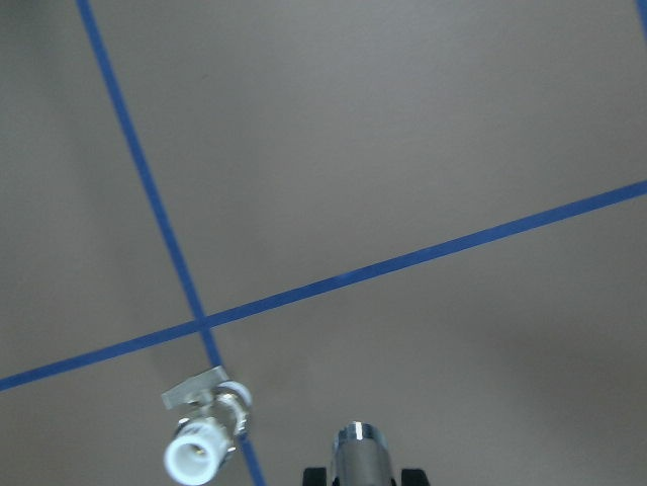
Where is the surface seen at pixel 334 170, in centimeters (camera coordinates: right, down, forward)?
(0.8, -5.5, 36.5)

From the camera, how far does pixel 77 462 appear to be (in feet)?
1.335

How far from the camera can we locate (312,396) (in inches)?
15.05

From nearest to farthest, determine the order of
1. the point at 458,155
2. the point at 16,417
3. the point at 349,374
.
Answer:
the point at 458,155, the point at 349,374, the point at 16,417

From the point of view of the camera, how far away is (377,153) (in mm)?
360

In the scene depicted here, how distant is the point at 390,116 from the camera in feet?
1.171

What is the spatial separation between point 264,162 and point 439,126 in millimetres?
138

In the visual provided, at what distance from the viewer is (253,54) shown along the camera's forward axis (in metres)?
0.362

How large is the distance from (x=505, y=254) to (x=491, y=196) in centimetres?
4.6

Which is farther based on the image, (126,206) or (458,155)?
(126,206)

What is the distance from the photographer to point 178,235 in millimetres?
381

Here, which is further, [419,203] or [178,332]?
[178,332]

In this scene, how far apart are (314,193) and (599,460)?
30.7 cm

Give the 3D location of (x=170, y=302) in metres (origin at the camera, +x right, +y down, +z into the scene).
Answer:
(-0.127, 0.050, 0.386)

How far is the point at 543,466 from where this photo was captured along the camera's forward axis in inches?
14.57

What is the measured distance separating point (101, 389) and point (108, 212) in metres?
0.152

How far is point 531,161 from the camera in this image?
35.1 centimetres

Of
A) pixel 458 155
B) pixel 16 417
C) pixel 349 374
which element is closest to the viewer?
pixel 458 155

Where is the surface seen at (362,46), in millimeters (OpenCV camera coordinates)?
(29, -148, 354)

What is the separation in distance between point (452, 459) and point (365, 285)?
158mm

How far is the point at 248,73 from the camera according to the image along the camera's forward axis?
0.364 metres
